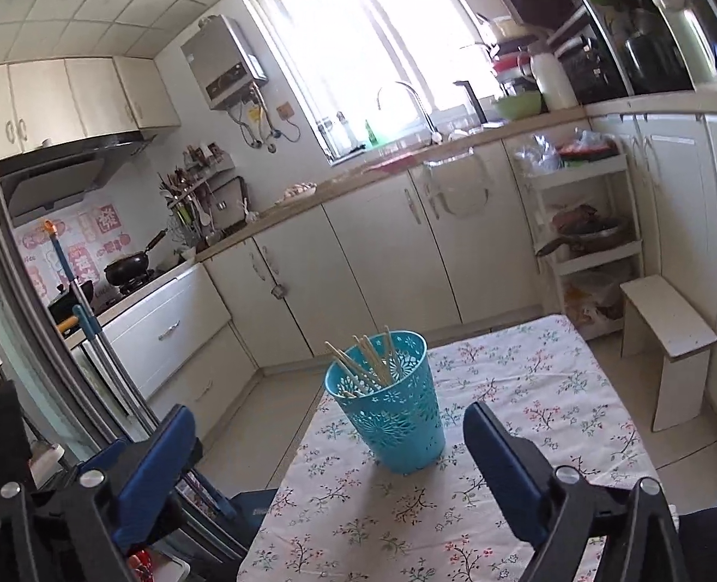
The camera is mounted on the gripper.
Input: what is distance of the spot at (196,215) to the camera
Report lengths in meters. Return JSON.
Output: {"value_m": 1.861}
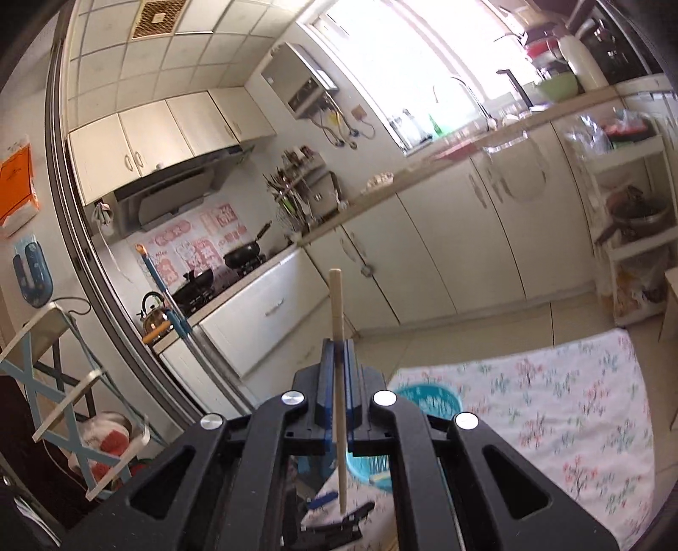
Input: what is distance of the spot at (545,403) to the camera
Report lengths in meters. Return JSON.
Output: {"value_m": 0.261}
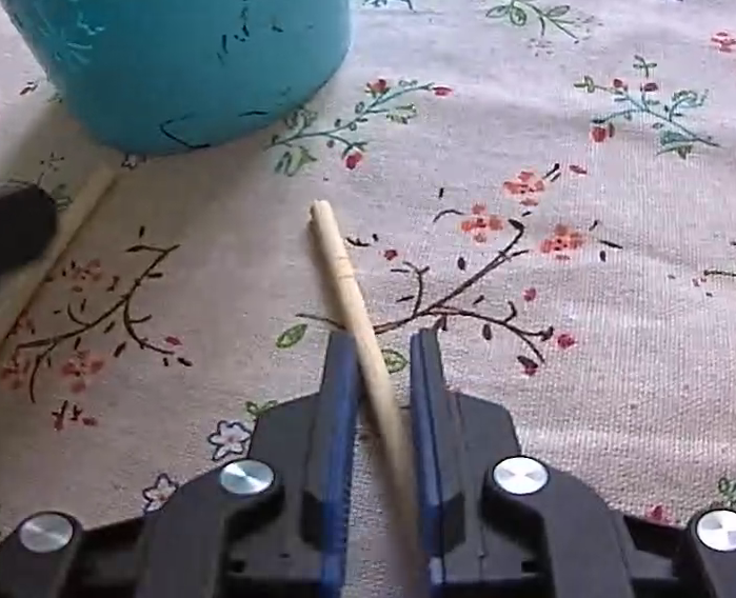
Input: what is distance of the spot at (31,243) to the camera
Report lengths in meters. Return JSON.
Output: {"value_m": 0.130}
